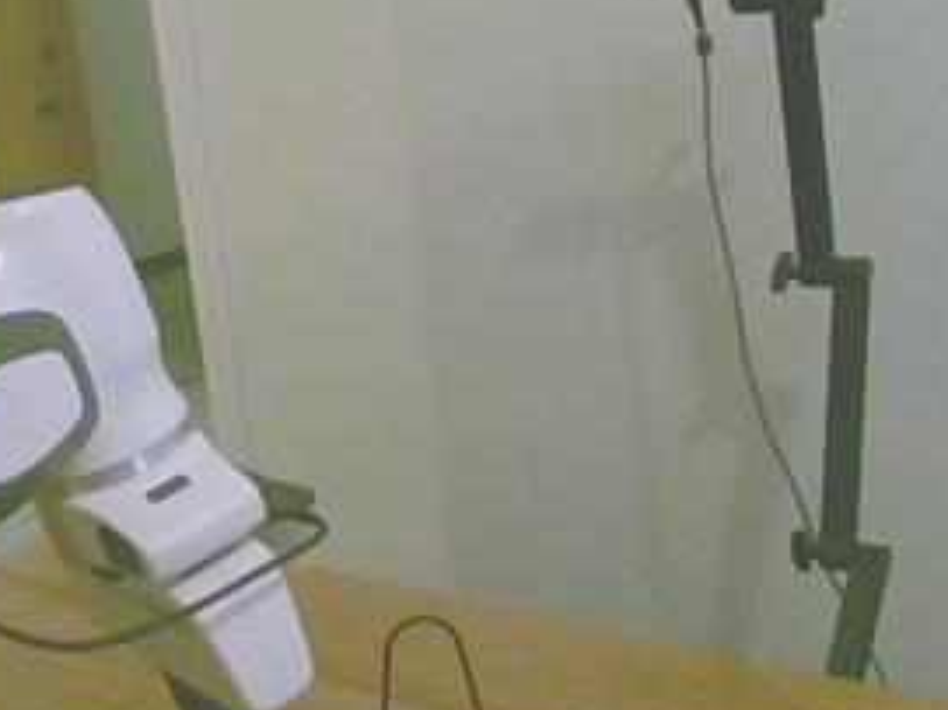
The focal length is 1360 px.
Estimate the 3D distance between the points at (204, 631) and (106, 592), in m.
0.140
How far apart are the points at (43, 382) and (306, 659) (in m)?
0.175
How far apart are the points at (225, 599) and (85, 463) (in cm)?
9.0
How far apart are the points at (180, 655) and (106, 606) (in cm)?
8.8
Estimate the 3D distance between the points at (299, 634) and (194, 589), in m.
0.054
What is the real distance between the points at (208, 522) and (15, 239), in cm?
15.1
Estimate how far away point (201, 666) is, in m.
0.641
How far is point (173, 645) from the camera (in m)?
0.664
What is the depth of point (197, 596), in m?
0.600
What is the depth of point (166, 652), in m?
0.679
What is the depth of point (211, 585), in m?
0.604
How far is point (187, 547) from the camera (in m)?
0.598
